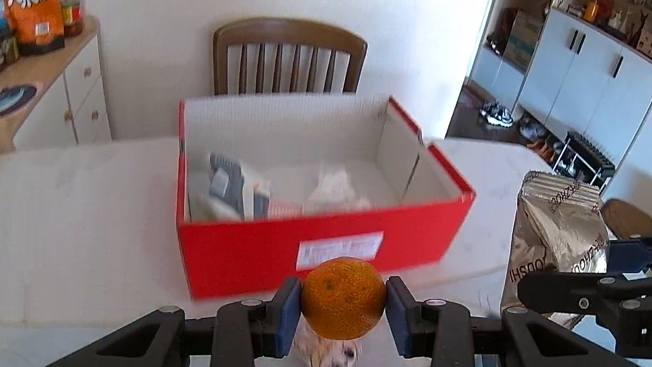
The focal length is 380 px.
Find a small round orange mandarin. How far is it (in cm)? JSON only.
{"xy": [342, 303], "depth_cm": 13.2}
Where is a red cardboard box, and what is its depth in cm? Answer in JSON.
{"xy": [287, 136], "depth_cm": 48.0}
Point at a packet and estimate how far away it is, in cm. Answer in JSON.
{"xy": [559, 226], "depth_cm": 14.8}
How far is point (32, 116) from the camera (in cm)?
49.7
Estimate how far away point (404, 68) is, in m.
1.26
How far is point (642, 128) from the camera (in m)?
1.56
